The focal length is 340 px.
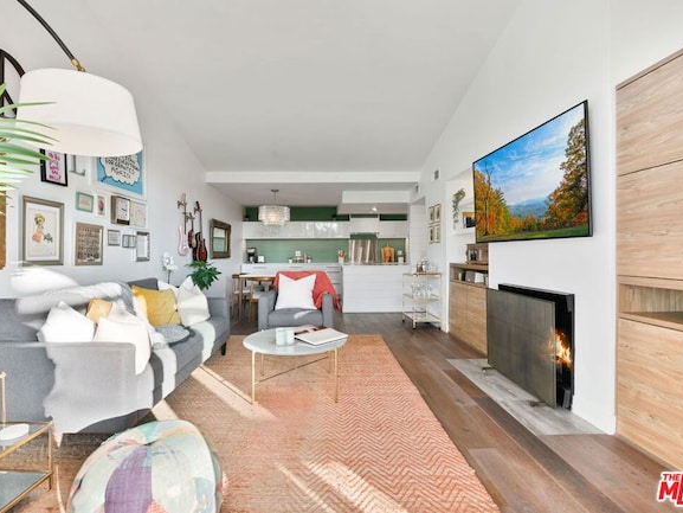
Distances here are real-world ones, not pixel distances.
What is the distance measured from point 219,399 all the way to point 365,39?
3.45 meters

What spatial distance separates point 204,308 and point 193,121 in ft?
9.10

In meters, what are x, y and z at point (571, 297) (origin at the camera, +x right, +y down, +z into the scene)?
(1.55, 0.28, 2.29)

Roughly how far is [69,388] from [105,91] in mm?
1490

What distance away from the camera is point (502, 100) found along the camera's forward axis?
3.20m

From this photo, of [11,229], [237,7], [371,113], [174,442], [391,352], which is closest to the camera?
[174,442]

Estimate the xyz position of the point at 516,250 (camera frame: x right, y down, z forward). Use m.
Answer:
(1.52, -0.05, 2.95)

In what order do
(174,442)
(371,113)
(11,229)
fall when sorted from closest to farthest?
1. (174,442)
2. (11,229)
3. (371,113)

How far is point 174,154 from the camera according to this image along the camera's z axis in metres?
4.60

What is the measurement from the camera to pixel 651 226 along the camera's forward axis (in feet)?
5.92

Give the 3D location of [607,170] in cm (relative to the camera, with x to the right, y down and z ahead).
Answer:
(160, -52, 204)

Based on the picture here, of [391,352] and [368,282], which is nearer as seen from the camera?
[391,352]

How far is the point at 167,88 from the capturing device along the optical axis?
3897mm

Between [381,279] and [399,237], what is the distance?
2.55 metres

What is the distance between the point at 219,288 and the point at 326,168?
3.11m

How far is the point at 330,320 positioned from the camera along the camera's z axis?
3905 mm

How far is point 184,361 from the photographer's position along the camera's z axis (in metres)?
2.38

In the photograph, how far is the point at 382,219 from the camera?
28.6 ft

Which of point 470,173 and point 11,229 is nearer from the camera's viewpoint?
point 11,229

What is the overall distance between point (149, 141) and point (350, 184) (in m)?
3.38

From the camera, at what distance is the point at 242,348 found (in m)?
3.80

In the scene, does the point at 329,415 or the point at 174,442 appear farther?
the point at 329,415

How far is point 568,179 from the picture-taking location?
2259 mm
